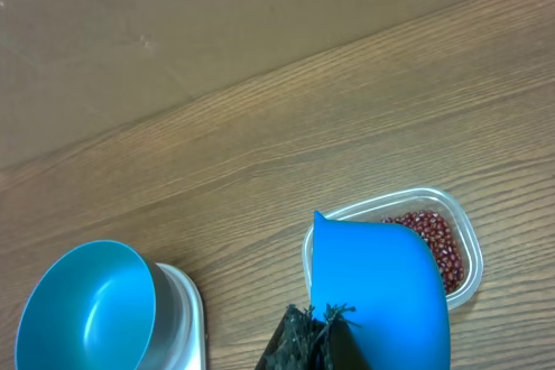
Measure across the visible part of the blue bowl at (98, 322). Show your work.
Actual size ≈ 16.7 cm
Edge pixels: (21, 320), (176, 320)
Size in pixels = 176 − 21 = 155 px
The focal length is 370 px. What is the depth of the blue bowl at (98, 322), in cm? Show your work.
Distance from the camera = focal length × actual size ÷ size in pixels = 370 × 16.7 ÷ 155 = 39.9 cm
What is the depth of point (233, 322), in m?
0.427
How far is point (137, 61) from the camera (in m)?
0.499
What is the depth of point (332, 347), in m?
0.071
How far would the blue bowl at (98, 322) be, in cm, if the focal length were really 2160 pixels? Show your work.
Distance from the camera = focal length × actual size ÷ size in pixels = 2160 × 16.7 ÷ 155 = 232.7 cm
